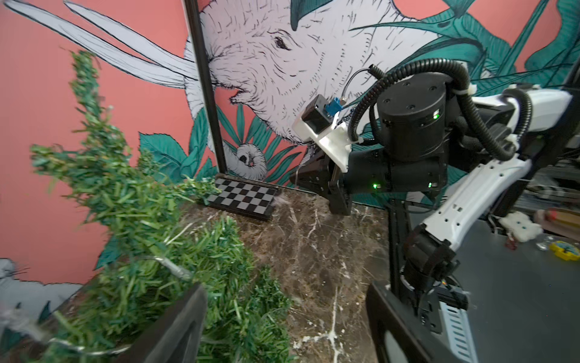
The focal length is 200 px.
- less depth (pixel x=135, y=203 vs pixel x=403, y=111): pixel x=135, y=203
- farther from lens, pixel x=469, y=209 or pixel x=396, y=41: pixel x=396, y=41
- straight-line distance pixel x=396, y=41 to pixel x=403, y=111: 19 inches
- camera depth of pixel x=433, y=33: 19 inches
